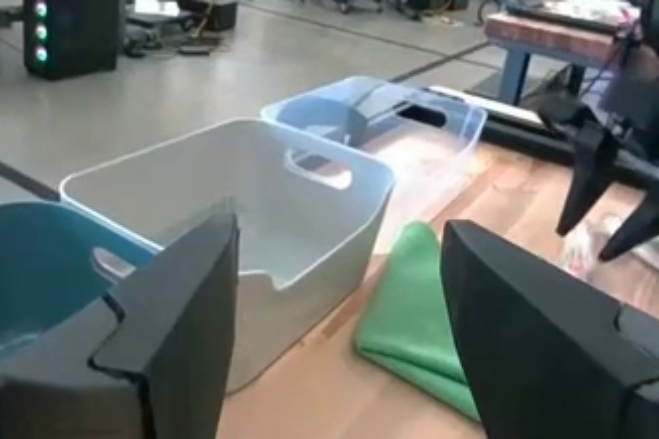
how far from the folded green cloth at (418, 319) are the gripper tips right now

The gap is 12.3in.

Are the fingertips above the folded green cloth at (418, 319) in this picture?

Yes.

